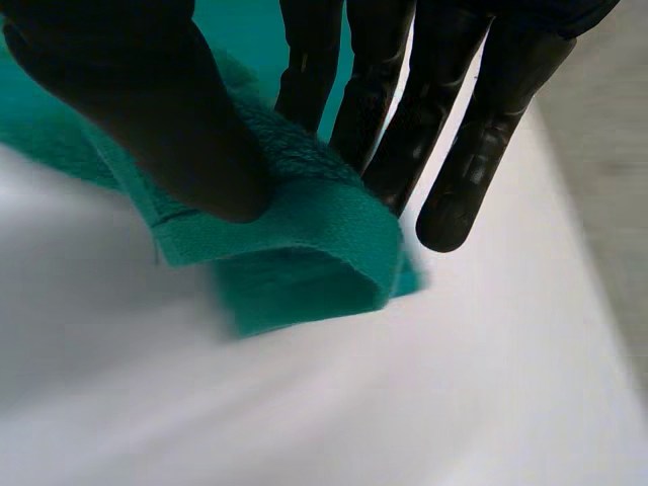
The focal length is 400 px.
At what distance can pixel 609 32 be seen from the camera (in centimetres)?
53.7

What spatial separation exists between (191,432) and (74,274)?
10.6 centimetres

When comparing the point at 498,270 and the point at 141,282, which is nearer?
the point at 141,282

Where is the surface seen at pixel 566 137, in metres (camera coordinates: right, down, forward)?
(0.370, -0.154, 0.595)

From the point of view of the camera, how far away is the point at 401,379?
30.8 cm

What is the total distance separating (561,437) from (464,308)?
0.173 meters

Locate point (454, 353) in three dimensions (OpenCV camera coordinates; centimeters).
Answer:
(11.9, 10.1, 35.3)

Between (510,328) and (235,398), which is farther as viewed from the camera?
(510,328)

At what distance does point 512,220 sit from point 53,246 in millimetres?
482

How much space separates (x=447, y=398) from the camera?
327 mm

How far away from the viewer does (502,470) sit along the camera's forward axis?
0.330 metres

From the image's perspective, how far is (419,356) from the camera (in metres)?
0.328

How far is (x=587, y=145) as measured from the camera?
0.577 metres

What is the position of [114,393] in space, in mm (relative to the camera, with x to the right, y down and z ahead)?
(-108, 81, 207)

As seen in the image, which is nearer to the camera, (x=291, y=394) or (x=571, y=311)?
(x=291, y=394)

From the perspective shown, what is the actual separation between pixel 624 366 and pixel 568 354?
6.96 inches

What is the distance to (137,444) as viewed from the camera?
0.198 m

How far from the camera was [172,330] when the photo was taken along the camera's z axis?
0.749 feet

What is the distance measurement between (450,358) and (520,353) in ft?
0.371

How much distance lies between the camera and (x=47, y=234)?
206mm

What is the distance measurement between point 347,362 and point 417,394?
0.073m
